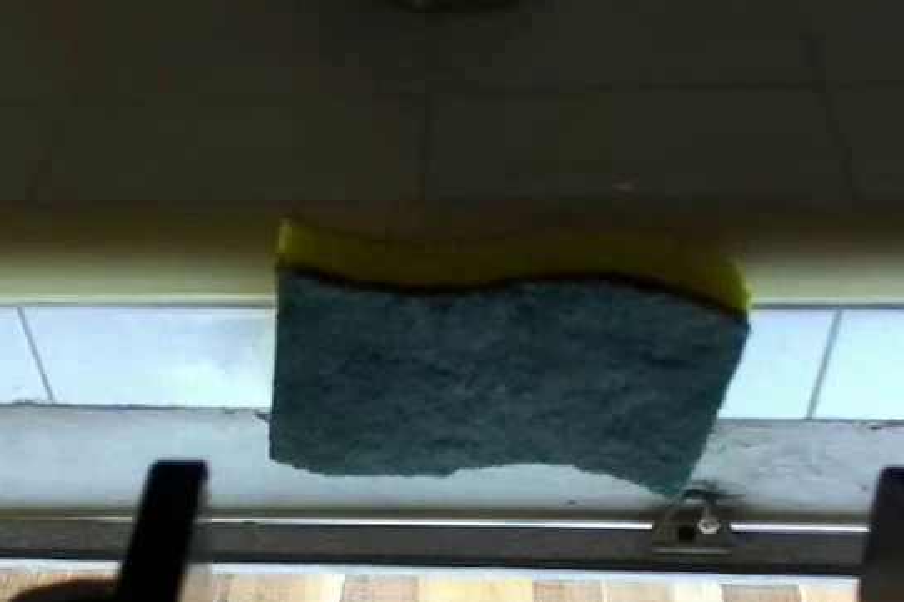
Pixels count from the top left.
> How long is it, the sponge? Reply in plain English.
The overall length of the sponge works out to 11.4cm.
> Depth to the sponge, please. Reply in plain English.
The camera is separated from the sponge by 31.5cm.
